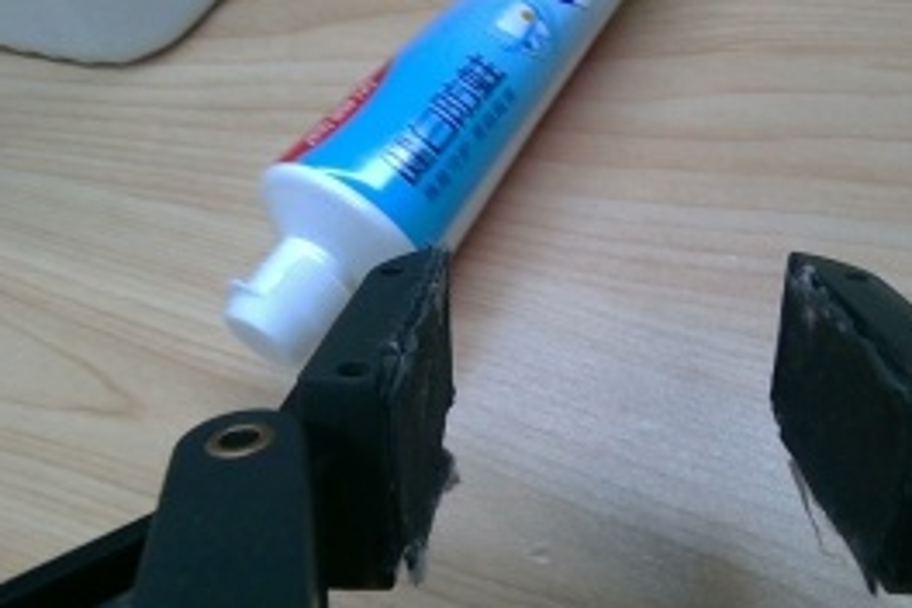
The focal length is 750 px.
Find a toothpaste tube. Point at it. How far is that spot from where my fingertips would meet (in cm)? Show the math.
Where the fingertips would meet: pixel (614, 326), depth ≈ 11.2 cm
Toothpaste tube: pixel (381, 184), depth ≈ 13.2 cm
Forward = object depth - fingertip depth = 13.2 - 11.2 = 2.0 cm
Right of the fingertips ≈ -3.9 cm
Down from the fingertips ≈ -2.4 cm
Total distance = √(forward² + right² + down²) = √(2.0² + (-3.9)² + (-2.4)²) = 5.0 cm
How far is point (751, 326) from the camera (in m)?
0.151
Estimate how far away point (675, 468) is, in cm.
13.6
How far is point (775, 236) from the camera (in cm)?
16.4
